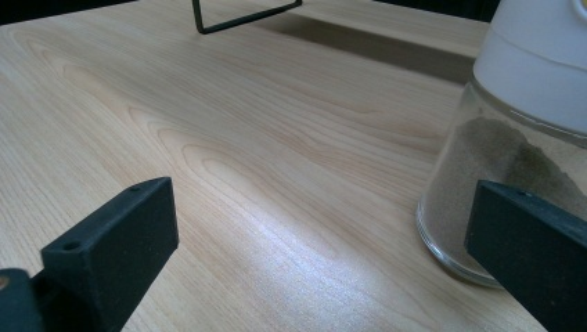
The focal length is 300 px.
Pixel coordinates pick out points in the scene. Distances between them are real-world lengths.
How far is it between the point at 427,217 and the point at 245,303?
0.419 ft

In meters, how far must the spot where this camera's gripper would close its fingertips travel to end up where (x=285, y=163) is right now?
0.16

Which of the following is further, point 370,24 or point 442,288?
point 370,24

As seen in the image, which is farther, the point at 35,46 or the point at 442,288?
the point at 35,46

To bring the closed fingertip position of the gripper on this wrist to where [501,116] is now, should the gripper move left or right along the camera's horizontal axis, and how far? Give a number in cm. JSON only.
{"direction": "right", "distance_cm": 8.3}

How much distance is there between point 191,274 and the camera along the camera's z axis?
0.632ft

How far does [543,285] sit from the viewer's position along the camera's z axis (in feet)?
0.23

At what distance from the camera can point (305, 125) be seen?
32.5 centimetres

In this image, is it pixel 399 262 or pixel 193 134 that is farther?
pixel 193 134

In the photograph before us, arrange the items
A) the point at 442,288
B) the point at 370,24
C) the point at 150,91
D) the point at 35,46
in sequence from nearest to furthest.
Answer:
the point at 442,288 → the point at 150,91 → the point at 35,46 → the point at 370,24

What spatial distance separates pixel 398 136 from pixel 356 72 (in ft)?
0.51

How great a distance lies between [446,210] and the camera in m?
0.18

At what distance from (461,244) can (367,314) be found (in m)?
0.07

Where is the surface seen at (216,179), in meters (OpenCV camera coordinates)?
(-0.066, 0.012, 0.259)

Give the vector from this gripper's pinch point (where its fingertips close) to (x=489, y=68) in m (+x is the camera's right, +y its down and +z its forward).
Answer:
(0.078, -0.049, 0.019)

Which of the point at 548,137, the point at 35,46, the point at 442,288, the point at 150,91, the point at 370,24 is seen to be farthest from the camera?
the point at 370,24

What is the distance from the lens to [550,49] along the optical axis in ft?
0.36

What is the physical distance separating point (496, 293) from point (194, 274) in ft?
0.62

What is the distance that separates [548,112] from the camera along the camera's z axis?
116 millimetres

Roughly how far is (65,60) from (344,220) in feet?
1.55

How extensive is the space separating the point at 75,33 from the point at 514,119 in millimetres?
654

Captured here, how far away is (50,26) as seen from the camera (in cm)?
54.5

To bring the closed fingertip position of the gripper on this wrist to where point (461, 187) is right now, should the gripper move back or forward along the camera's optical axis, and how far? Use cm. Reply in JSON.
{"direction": "forward", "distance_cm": 5.0}

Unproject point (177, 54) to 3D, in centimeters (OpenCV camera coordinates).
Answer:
(-17.8, -17.2, 46.4)

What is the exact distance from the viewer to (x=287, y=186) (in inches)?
10.02

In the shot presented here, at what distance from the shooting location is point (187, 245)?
0.21 meters

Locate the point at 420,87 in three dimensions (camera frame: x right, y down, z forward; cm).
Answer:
(16.8, -10.3, 39.7)
